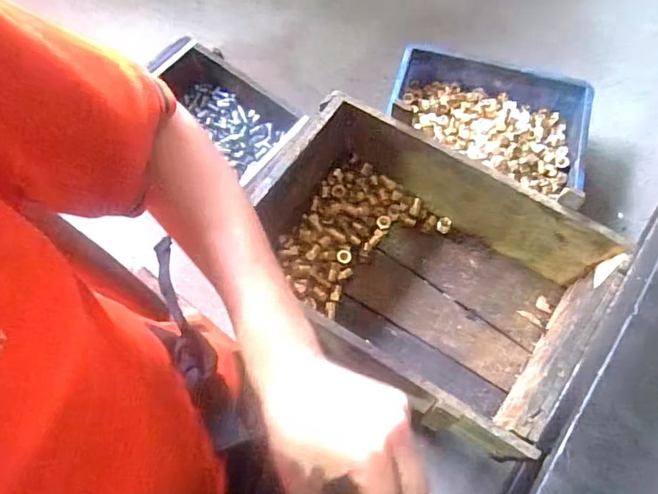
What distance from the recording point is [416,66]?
3.635 ft

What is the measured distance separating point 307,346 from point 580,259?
1.177 feet

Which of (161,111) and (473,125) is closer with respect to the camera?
(161,111)

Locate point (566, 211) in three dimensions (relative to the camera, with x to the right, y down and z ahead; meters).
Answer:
(0.237, -0.035, 0.483)

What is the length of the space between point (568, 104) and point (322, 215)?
76.3 cm

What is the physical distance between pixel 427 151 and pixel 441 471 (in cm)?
61.6

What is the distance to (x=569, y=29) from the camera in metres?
1.400

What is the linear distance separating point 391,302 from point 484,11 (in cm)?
111.9

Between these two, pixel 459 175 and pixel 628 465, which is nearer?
pixel 628 465

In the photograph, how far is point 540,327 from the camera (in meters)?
0.583

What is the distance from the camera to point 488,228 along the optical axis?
0.590 meters

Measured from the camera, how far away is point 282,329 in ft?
1.052

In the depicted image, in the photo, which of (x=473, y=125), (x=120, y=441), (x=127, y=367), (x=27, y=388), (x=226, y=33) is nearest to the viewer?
(x=27, y=388)

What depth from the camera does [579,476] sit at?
1.124 feet

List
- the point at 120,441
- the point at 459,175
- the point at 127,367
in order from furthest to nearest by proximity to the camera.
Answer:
the point at 459,175 > the point at 127,367 > the point at 120,441

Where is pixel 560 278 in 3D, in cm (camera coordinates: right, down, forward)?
(28.2, 3.8, 58.8)

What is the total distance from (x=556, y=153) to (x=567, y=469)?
32.12 inches

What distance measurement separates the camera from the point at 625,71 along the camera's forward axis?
4.156 ft

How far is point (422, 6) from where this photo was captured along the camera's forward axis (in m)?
1.422

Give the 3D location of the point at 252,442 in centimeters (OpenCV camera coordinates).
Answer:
(-6.7, 17.4, 45.4)

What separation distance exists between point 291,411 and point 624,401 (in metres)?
0.252

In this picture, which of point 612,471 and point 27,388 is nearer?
point 27,388

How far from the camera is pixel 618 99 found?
4.001 ft
